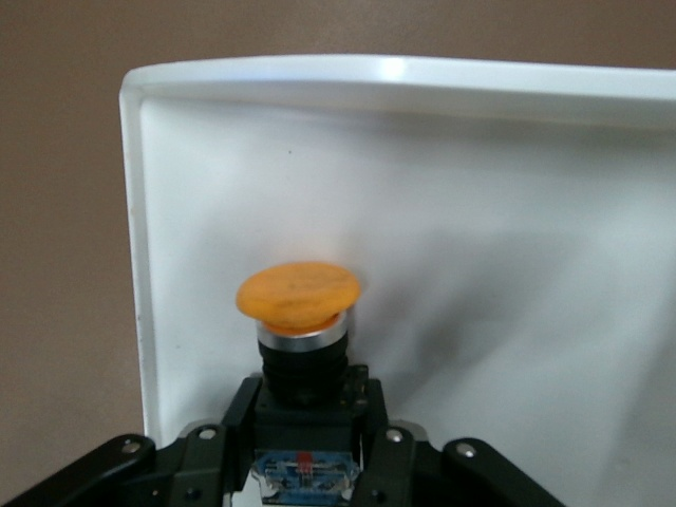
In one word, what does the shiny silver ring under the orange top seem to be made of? Metal
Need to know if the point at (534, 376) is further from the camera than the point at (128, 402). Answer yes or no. no
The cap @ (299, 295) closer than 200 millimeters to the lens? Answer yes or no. yes
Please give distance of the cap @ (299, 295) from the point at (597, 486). 152 millimeters
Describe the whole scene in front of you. A white tray with raised edges sits on a brown surface, with soft shadows across its inside. Your black gripper fingers come in from the bottom of the view, and between them is a part with a rounded orange top, a silver ring and a black body. Below the body is a clear, bluish section with a bit of red in it.
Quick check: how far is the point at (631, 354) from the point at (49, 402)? 513 millimeters
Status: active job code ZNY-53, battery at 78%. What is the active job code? ZNY-53
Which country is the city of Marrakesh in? Morocco
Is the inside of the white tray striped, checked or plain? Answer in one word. Plain
